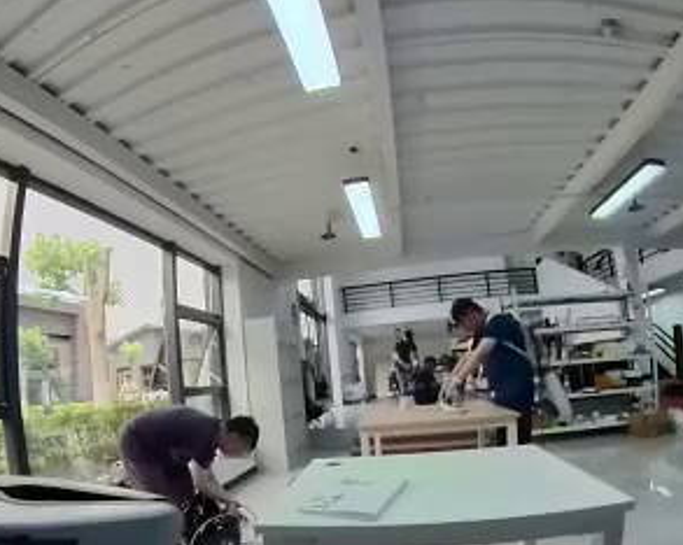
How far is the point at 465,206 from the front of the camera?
416.8 centimetres

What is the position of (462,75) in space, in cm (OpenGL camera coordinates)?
(77.5, 131.5, -225.6)

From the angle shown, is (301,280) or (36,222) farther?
(301,280)

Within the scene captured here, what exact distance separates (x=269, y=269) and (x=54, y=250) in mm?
3083

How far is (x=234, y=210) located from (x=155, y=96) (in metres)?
1.72

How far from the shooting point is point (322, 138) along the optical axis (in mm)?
2823

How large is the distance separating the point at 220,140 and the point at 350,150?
1.04 metres

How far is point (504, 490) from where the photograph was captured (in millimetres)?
663

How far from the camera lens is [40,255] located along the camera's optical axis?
199.3 centimetres

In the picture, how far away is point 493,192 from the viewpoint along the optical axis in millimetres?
3857

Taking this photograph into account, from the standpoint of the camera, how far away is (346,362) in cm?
572.0

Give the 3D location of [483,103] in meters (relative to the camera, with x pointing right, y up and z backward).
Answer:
(1.011, 1.263, -2.515)

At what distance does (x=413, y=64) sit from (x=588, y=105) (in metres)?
1.42

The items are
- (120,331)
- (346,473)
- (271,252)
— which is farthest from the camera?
(271,252)

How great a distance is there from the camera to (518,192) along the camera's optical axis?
385.9cm

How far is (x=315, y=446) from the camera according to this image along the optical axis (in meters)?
4.54

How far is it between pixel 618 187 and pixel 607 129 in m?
0.60

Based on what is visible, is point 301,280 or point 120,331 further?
point 301,280

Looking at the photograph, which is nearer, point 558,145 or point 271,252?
point 558,145

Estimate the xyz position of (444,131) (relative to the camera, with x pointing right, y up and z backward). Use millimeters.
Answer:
(804, 1145, -2836)

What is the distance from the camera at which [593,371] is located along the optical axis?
160.75 inches

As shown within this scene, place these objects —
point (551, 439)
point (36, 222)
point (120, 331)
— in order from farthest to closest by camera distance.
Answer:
point (551, 439), point (120, 331), point (36, 222)

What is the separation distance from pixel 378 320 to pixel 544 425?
2.93m
